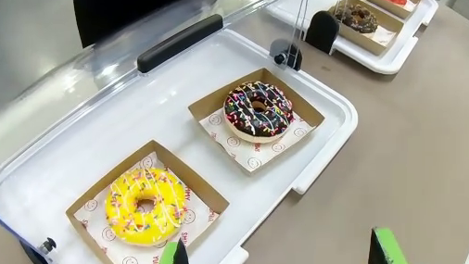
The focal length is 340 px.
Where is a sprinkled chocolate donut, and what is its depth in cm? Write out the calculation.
Pixel: (258, 110)
Endpoints: (238, 87), (278, 136)
Apparent size = √((278 - 238)² + (136 - 87)²) = 63 px
Physical size ≈ 8.9 cm
Distance from the camera = focal length · physical size / apparent size = 340 · 8.9 / 63 = 48.0 cm
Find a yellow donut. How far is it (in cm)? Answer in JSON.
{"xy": [138, 227], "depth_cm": 33.0}
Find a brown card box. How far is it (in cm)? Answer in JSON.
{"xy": [192, 180], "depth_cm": 38.6}
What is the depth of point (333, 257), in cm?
38.3
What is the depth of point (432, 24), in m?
0.766
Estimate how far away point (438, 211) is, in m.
0.442
